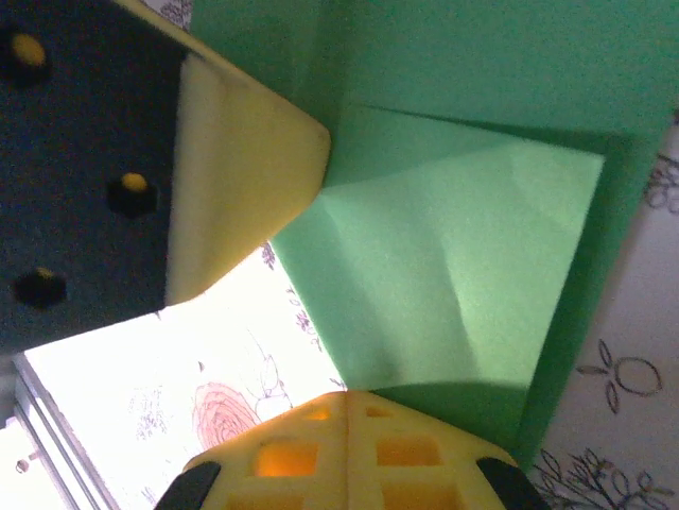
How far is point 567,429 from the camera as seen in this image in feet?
0.222

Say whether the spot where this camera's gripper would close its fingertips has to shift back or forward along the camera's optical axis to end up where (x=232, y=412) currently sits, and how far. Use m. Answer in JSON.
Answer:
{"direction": "forward", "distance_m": 0.030}

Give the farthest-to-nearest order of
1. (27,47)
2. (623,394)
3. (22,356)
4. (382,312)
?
1. (22,356)
2. (382,312)
3. (623,394)
4. (27,47)

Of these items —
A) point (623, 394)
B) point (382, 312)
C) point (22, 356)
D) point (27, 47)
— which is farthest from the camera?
point (22, 356)

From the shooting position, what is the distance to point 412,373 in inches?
3.20

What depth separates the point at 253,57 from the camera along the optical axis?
0.090 meters

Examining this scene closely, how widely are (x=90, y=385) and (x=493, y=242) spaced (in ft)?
0.630

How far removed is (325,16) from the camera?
0.078 m

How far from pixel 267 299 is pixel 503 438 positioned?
6.0 centimetres

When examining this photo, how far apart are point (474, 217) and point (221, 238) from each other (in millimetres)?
40

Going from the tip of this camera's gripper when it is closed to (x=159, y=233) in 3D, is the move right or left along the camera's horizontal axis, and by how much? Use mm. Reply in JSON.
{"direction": "left", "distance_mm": 25}

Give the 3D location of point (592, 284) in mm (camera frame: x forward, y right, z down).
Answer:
(61, 37, 4)

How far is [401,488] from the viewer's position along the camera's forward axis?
0.058m

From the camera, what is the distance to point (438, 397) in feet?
0.258

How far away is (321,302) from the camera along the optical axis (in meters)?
0.092

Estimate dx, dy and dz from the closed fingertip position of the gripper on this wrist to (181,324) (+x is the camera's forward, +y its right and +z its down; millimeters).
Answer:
(36, -52, -14)

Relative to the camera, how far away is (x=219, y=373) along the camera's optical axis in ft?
0.405

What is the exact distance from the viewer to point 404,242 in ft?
0.248

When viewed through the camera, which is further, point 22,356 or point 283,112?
point 22,356

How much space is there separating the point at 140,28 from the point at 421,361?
0.068 metres

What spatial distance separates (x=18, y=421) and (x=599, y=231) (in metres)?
0.349

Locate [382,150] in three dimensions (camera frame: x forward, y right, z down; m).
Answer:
(0.075, 0.007, -0.019)

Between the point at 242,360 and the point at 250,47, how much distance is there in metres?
0.079

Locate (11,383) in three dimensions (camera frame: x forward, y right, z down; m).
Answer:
(0.258, -0.209, 0.081)

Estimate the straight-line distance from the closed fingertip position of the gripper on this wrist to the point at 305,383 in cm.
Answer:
1.4

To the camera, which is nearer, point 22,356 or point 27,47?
point 27,47

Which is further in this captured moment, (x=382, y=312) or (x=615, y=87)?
(x=382, y=312)
